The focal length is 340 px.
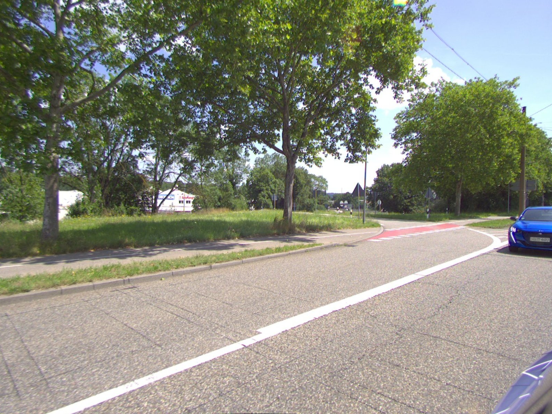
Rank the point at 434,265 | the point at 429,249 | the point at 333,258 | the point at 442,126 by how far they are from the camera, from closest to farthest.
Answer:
1. the point at 434,265
2. the point at 333,258
3. the point at 429,249
4. the point at 442,126

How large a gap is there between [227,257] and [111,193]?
40.6m

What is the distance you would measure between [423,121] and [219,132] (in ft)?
111

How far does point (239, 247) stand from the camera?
34.0 ft

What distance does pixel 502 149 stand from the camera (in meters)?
33.4

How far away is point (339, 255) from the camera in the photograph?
9900 mm

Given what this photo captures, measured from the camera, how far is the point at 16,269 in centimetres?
649

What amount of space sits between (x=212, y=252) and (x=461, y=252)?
7.45 metres

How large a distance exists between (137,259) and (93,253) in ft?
5.98

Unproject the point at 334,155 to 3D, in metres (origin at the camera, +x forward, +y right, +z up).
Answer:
(20.68, 3.46, 2.98)

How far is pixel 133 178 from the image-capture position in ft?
153

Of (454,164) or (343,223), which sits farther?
(454,164)

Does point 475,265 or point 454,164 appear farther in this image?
point 454,164

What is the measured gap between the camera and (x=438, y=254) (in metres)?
10.5

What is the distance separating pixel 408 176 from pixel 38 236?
1468 inches

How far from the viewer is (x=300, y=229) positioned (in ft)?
53.5

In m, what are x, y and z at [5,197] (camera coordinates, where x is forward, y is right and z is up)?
(22.38, -18.48, 0.59)

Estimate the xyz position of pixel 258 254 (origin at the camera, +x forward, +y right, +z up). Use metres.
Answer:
(9.08, -0.47, -1.20)

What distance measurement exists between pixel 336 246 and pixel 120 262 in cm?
728

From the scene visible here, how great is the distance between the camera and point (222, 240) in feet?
40.0

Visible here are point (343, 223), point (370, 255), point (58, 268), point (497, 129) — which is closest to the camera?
point (58, 268)

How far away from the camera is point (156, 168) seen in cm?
4010
